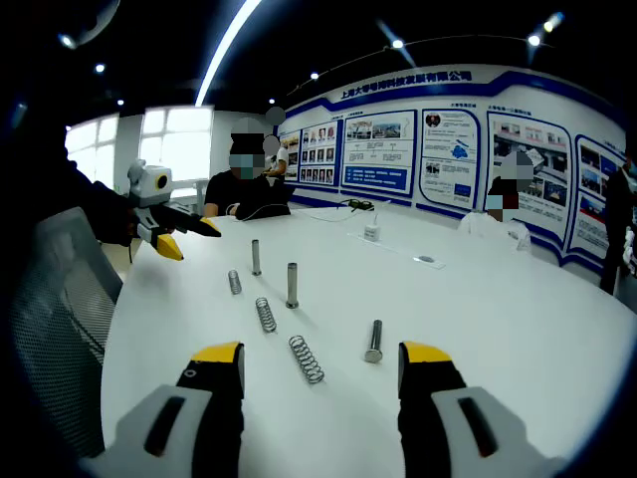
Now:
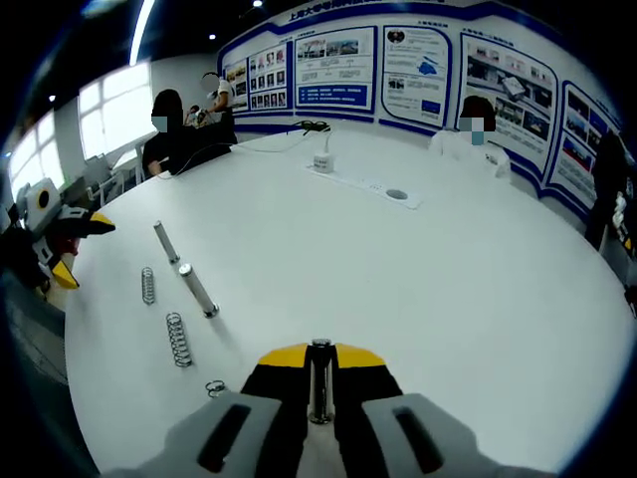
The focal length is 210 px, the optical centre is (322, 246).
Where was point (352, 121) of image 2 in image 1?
[393, 204]
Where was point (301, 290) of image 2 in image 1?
[360, 302]
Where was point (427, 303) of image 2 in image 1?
[446, 318]
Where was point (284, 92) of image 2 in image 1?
[332, 169]
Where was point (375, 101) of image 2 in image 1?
[414, 185]
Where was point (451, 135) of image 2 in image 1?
[479, 216]
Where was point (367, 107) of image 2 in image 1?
[406, 191]
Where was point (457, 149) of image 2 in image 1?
[483, 229]
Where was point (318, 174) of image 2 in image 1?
[367, 241]
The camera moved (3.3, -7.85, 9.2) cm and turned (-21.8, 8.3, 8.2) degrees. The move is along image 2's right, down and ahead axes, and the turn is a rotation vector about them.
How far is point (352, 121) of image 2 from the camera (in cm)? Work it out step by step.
Match in image 1: (393, 204)
Lens distortion: too large to triangulate
Estimated depth ~ 204.6 cm
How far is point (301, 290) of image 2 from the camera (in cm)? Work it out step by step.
Match in image 1: (360, 302)
Lens distortion: small
Corrected for the turn = (360, 302) rotated by (21.8, -8.3, -8.2) degrees = (330, 217)
Parallax in y = 217 - 290 = -73 px
Pixels from centre = 217 - 246 = -29 px
Depth = (focal length * move down - pixels from centre * move ahead) / parallax = (210 * (-7.85) - (-29) * 9.2) / (-73) = (-1648.5 - (-266.8)) / (-73) = -1381.7 / (-73) = 18.9 cm
